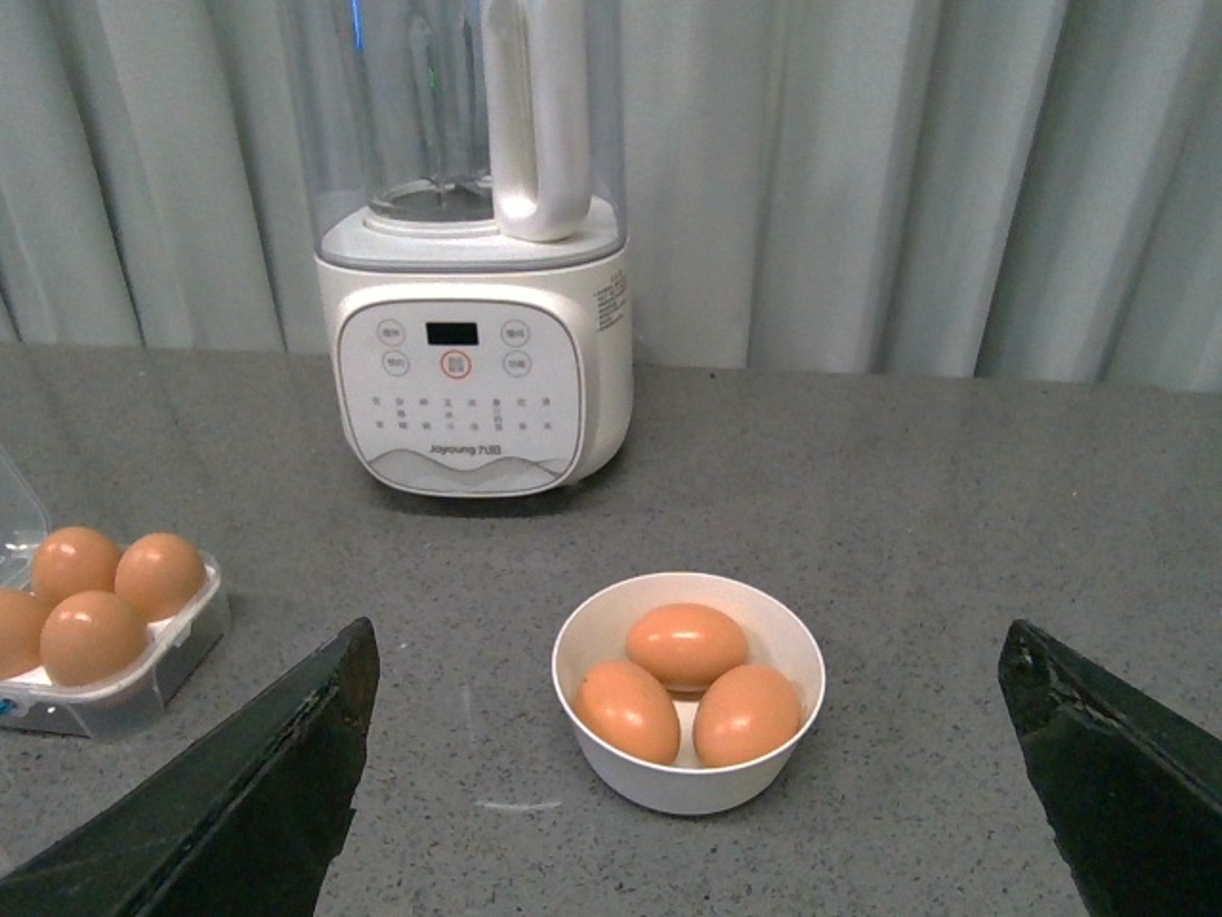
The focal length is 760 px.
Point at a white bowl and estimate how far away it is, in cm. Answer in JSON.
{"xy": [684, 788], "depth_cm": 29.9}
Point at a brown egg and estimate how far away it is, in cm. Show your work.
Pixel: (621, 702)
Edges: (585, 679), (679, 741)
Apparent span = sqrt((679 - 585)^2 + (741 - 679)^2) = 113 px
Real span ≈ 4.8 cm
Depth = focal length * real span / apparent span = 760 * 4.8 / 113 = 32.3 cm
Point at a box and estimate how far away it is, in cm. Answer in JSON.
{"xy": [111, 707], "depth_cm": 34.8}
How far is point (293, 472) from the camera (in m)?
0.573
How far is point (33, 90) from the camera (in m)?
0.648
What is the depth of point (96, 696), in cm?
34.2
